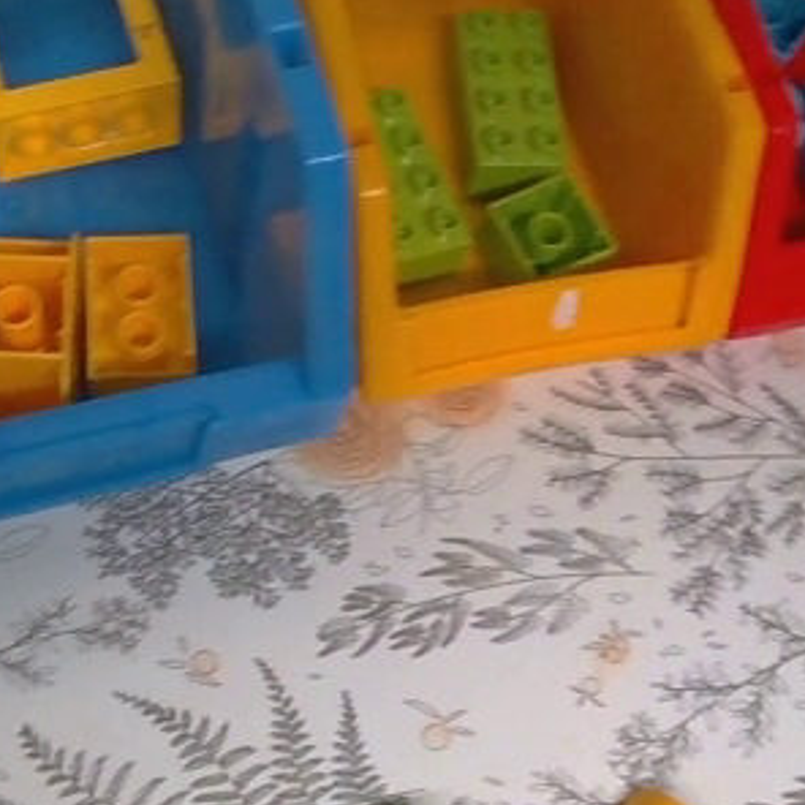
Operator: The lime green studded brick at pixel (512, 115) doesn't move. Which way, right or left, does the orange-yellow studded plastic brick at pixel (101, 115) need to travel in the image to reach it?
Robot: right
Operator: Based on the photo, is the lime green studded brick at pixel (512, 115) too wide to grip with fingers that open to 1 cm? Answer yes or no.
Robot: yes
